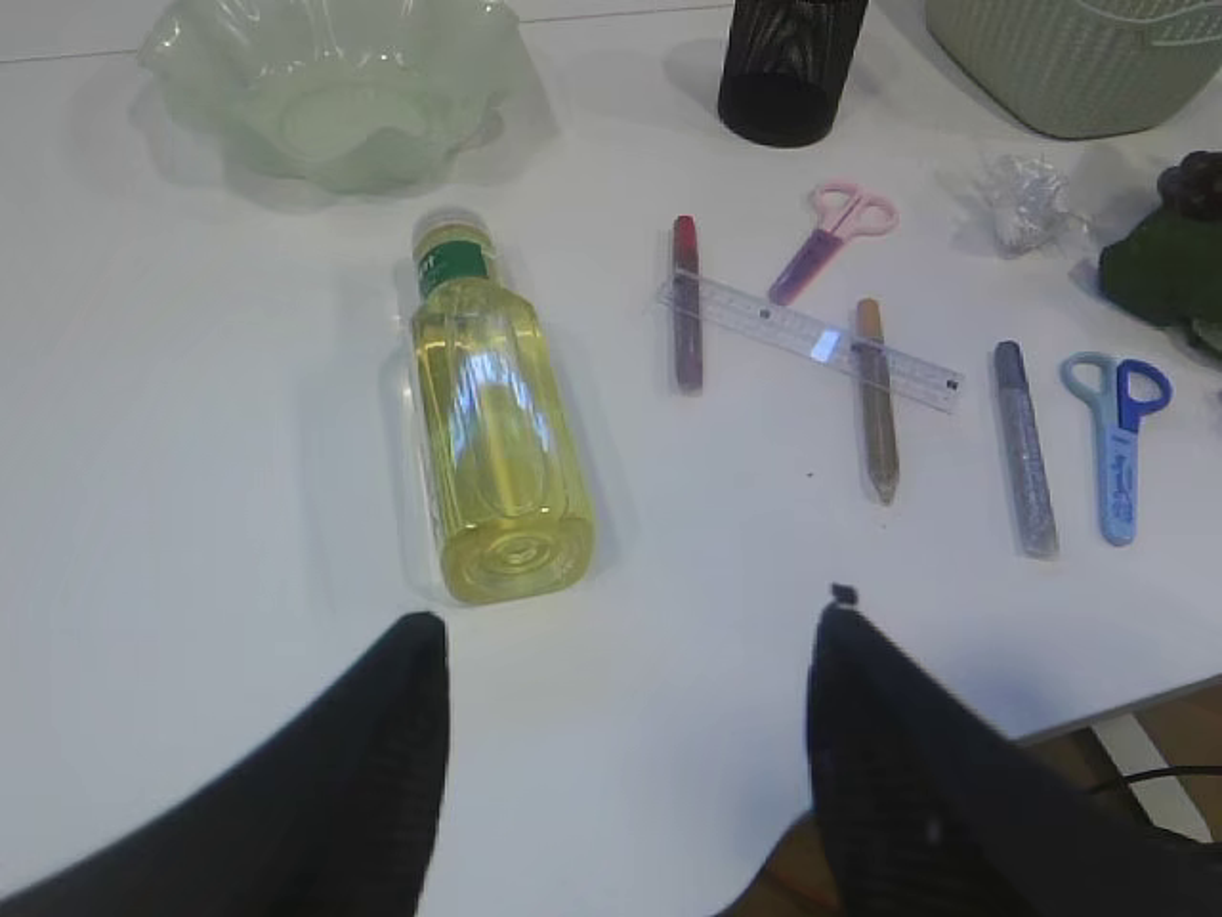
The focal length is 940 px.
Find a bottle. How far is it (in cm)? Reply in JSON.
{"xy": [510, 501], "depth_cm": 36.0}
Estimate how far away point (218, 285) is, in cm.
49.8
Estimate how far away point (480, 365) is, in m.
0.393
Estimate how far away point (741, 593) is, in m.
0.401
